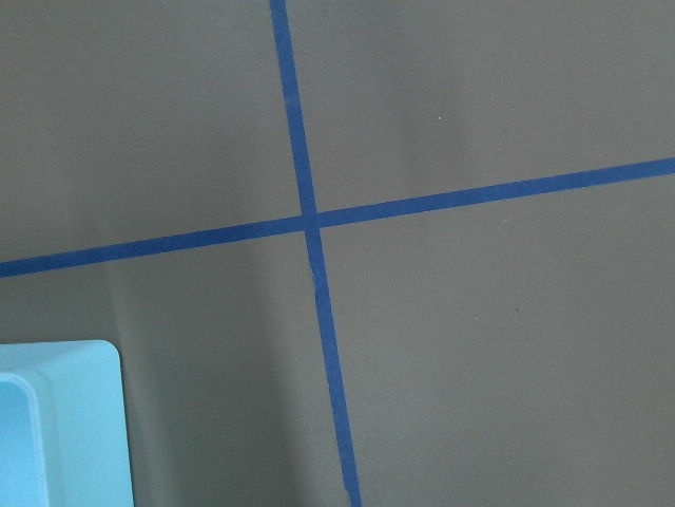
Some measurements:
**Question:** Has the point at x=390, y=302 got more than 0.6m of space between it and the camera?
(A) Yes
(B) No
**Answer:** (B)

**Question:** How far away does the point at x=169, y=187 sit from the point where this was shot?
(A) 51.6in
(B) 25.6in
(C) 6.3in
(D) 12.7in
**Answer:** (D)

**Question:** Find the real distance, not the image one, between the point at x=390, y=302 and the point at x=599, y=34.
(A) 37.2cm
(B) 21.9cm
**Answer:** (B)

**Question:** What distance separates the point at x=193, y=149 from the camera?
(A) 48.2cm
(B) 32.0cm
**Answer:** (B)

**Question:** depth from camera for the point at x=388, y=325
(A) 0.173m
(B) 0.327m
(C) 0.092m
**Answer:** (B)

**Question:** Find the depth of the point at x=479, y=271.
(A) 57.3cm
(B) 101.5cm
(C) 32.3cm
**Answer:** (C)

